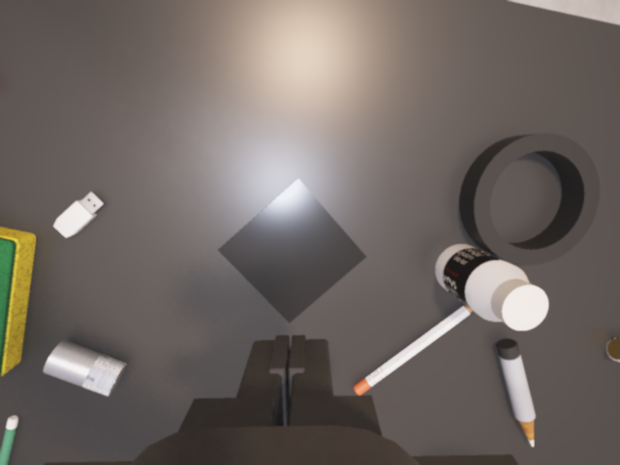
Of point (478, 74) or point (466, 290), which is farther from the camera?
point (478, 74)

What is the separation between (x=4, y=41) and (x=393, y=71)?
273 mm

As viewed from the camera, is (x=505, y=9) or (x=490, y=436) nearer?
(x=505, y=9)

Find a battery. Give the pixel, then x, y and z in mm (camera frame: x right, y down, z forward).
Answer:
[84, 367], at (-169, 101, 285)

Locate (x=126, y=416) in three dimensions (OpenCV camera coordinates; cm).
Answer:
(-15.5, 15.5, 32.1)

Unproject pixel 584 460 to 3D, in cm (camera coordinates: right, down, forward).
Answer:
(27.0, 22.4, 37.4)

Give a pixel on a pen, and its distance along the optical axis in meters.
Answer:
[8,440], 0.309 meters

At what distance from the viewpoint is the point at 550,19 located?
0.947 ft

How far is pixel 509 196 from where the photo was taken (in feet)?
1.03

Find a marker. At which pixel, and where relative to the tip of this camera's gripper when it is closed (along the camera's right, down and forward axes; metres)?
[517,385], offset (0.188, 0.077, 0.171)

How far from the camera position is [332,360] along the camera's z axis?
12.92 inches

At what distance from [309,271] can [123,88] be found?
193mm

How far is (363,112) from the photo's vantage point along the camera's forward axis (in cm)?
29.0

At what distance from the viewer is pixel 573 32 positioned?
29.2 cm

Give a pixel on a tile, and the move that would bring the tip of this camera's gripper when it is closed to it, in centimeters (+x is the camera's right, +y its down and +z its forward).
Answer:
(293, 251), offset (-0.6, -4.0, 14.4)

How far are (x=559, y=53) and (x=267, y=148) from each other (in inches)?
9.34

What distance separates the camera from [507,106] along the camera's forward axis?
0.980ft

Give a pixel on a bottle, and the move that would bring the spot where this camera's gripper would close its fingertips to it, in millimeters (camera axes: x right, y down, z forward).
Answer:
(491, 287), offset (127, -19, 90)

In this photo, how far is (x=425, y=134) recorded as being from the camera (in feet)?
0.97

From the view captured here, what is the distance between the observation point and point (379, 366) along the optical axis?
333mm

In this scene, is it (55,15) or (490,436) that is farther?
(490,436)

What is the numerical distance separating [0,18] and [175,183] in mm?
155

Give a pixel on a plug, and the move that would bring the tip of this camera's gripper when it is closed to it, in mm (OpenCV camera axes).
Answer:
(78, 214), offset (-161, -68, 118)
